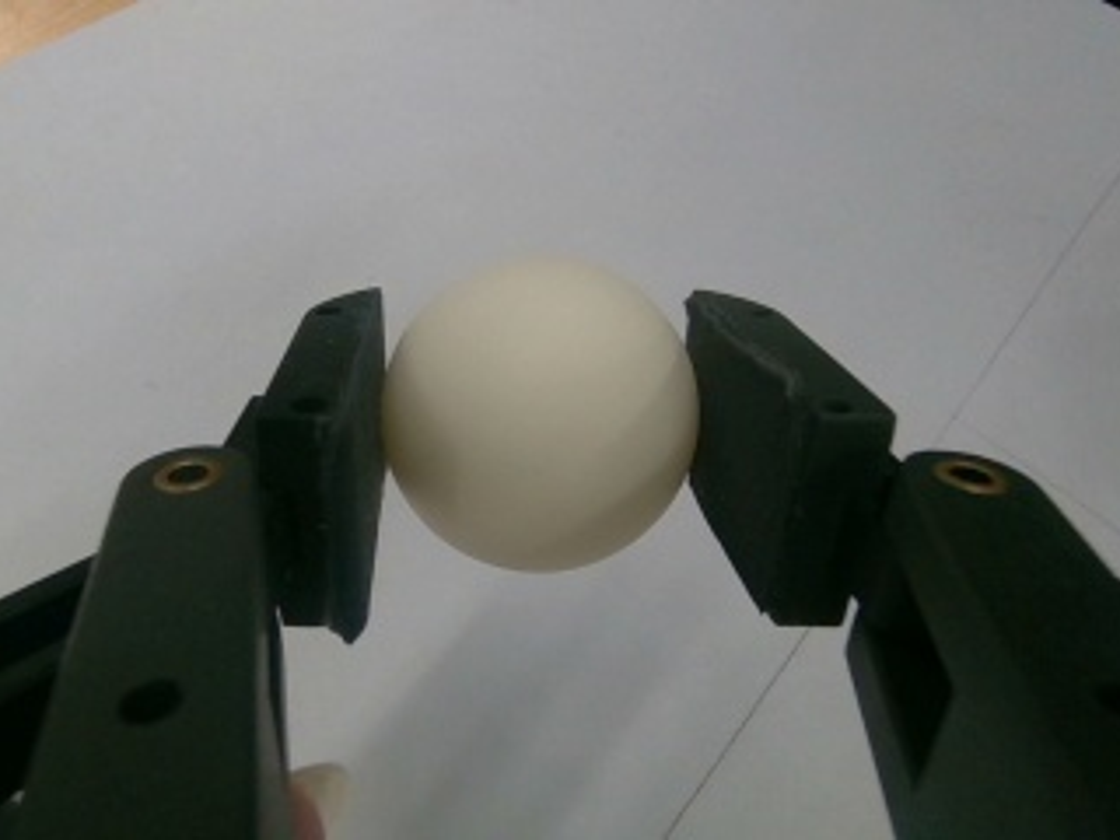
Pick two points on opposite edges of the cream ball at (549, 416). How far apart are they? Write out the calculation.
Physical size ≈ 4.2 cm
Endpoints: (386, 416), (698, 416)
Apparent size = 698 - 386 = 312 px
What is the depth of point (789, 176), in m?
0.258
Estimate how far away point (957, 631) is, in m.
0.063
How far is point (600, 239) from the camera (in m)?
0.235
